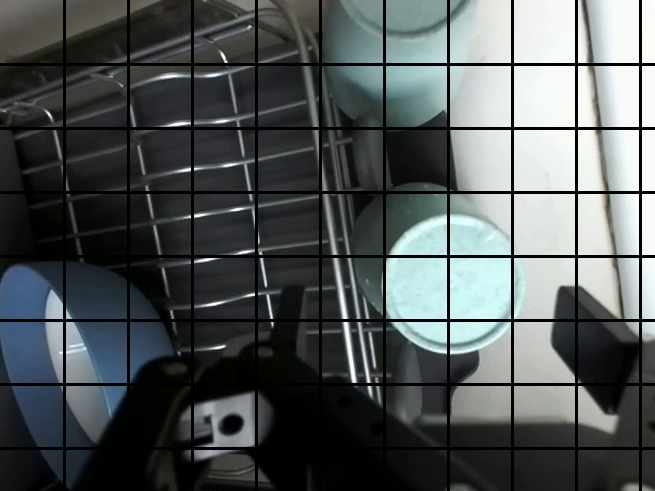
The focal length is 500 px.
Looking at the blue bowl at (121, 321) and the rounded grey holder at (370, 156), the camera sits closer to the rounded grey holder.
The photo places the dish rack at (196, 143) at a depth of thirty-seven centimetres.
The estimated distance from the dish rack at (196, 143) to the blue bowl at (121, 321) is fourteen centimetres.
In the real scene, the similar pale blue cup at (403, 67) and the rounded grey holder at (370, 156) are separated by four centimetres, point to point.
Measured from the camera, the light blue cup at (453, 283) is nineteen centimetres away.
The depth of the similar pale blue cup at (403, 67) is twenty-one centimetres.
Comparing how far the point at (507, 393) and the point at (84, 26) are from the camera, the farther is the point at (84, 26).
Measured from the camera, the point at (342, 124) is thirty-one centimetres away.
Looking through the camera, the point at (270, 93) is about thirty-four centimetres away.
